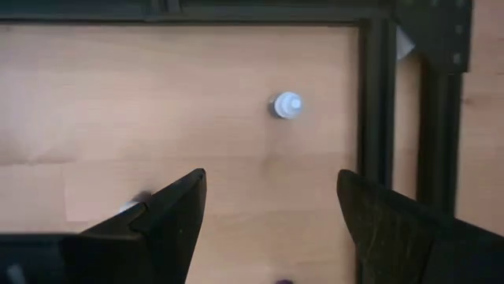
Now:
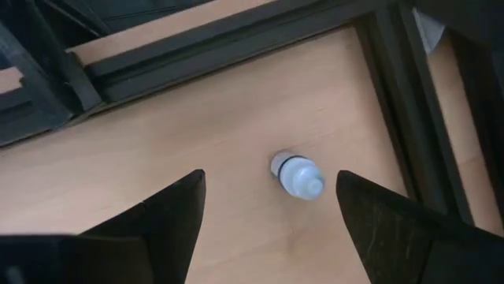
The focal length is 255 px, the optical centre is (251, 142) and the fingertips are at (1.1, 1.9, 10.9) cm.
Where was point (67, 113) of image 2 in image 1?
[158, 11]
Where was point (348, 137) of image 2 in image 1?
[329, 103]
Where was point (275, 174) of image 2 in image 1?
[271, 102]
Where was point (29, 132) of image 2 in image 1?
[127, 17]
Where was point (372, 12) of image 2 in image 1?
[370, 19]
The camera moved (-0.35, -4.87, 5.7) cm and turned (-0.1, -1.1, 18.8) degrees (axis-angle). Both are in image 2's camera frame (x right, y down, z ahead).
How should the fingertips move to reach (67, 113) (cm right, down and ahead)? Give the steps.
Match in image 1: (158, 11)
Lens distortion: small
Without the rotation = (158, 11) rotated by (0.1, 1.1, -18.8) degrees = (126, 47)
Disparity in y = 47 - 113 = -66 px
Pixels from centre = 47 - 142 = -95 px
Depth = (focal length * move down - pixels from centre * move ahead) / disparity = (255 * (-4.87) - (-95) * 5.7) / (-66) = (-1241.85 - (-541.5)) / (-66) = -700.35 / (-66) = 10.6 cm
Right of the camera ~ -7.8 cm
Down from the camera ~ -1.2 cm
From the fingertips = (right, down, depth) - fingertips = (-7.8, -1.2, 10.6) - (1.1, 1.9, 10.9) = (-8.9, -3.1, -0.3) cm
Between the fingers? no
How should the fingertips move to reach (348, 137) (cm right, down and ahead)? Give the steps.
Match in image 1: (329, 103)
Lens distortion: small
Without the rotation = (329, 103) rotated by (0.1, 1.1, -18.8) degrees = (317, 78)
Disparity in y = 78 - 137 = -59 px
Pixels from centre = 78 - 142 = -64 px
Depth = (focal length * move down - pixels from centre * move ahead) / disparity = (255 * (-4.87) - (-64) * 5.7) / (-59) = (-1241.85 - (-364.8)) / (-59) = -877.05 / (-59) = 14.9 cm
Right of the camera = (x - centre x) * depth / focal length = (348 - 251) * 14.9 / 255 = 5.7 cm
Down from the camera = (y - centre y) * depth / focal length = (137 - 142) * 14.9 / 255 = -0.3 cm
From the fingertips = (right, down, depth) - fingertips = (5.7, -0.3, 14.9) - (1.1, 1.9, 10.9) = (4.6, -2.2, 4.0) cm
Between the fingers? no
